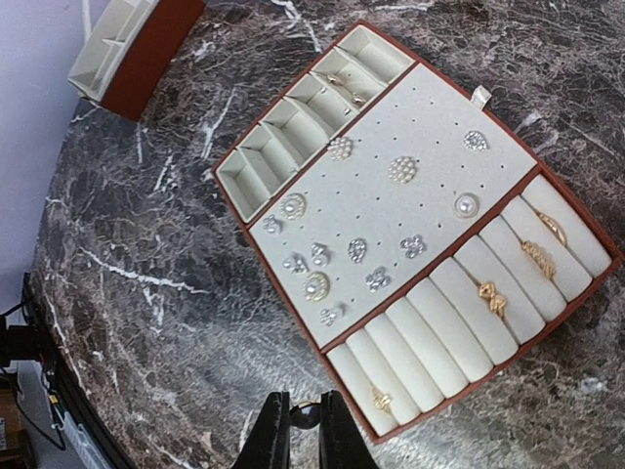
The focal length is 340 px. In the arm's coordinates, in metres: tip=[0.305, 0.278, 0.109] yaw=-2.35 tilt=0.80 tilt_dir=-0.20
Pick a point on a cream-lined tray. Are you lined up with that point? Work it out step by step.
Cream-lined tray: pixel (467, 295)
Spot straight below the gripper: (304, 405)
Gap right in the image ≈ 0.045 m
Gap up in the image ≈ 0.032 m
Image right, in the arm's axes = (cos(yaw), sin(yaw)) = (cos(-2.35), sin(-2.35)) = (-0.703, -0.711)
Image up, in the arm's axes = (-sin(yaw), cos(yaw)) = (0.711, -0.703)
Move = gap right · image right + gap up · image up = 0.045 · (-0.703, -0.711) + 0.032 · (0.711, -0.703) = (-0.009, -0.054) m
New position = tip + move = (0.305, 0.278) + (-0.009, -0.054) = (0.296, 0.224) m
Distance to move = √((-0.009)² + (-0.054)²) = 0.055 m
Lined up (within 0.02 m)? 0.055 ≥ 0.02, so no
